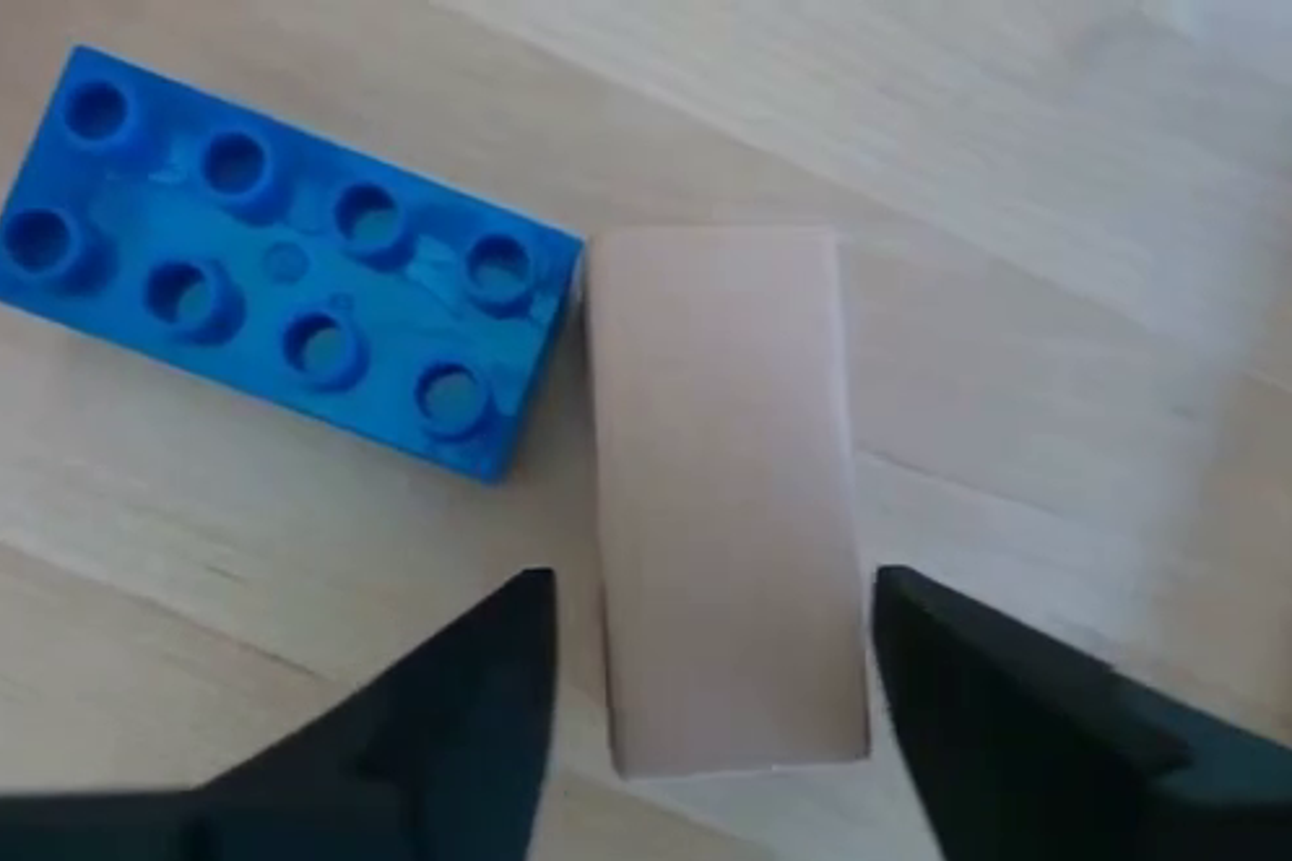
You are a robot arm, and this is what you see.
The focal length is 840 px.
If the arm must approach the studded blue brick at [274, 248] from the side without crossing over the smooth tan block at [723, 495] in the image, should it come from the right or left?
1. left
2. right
1
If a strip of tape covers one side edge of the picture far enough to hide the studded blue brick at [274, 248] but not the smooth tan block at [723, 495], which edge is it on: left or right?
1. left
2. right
1
